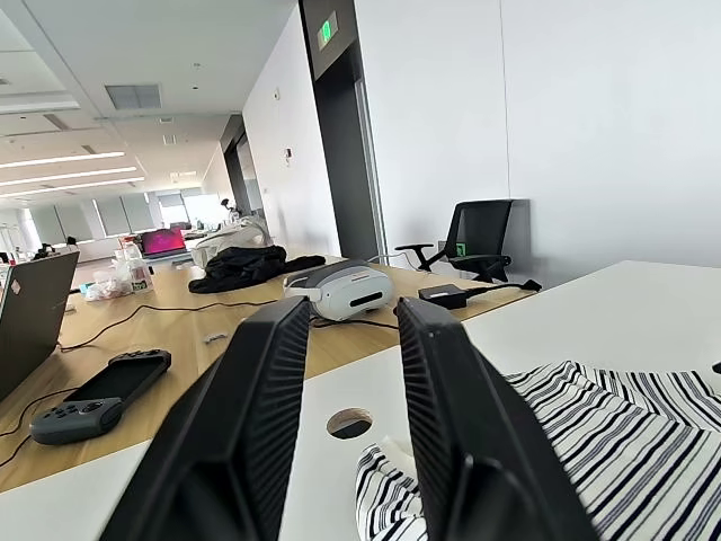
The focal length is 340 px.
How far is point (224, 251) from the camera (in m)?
1.304
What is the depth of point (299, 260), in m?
1.312
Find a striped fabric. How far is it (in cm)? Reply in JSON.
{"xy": [634, 436], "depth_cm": 27.7}
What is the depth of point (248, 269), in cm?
121.3
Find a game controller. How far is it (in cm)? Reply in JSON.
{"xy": [81, 419], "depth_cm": 38.3}
